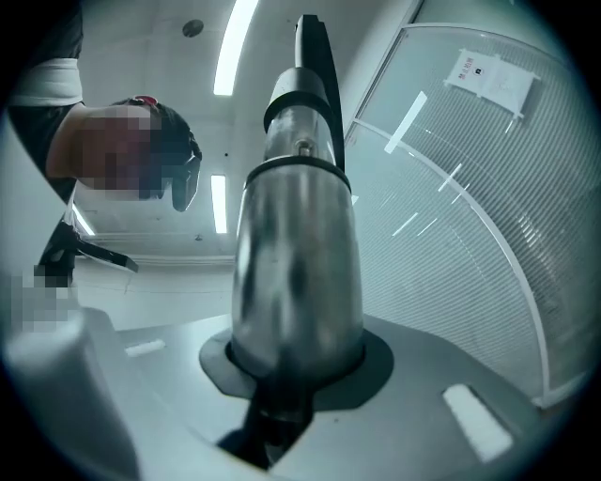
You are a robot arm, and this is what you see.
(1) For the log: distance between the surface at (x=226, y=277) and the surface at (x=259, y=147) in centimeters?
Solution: Around 276 cm
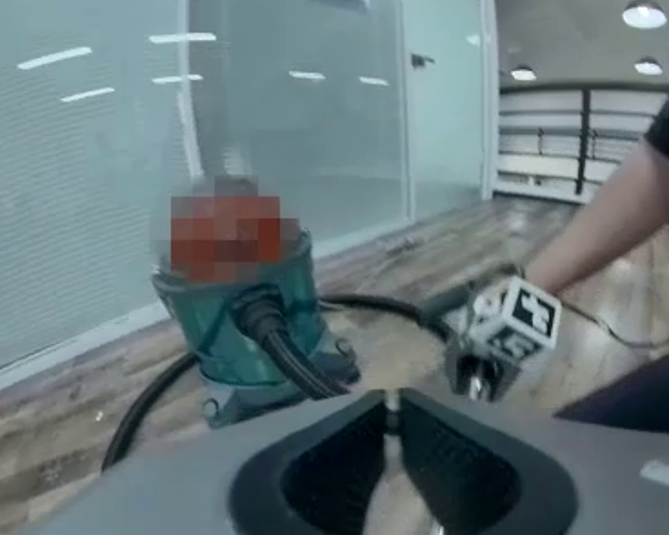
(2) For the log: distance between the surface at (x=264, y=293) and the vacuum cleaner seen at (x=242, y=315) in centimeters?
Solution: Around 5 cm
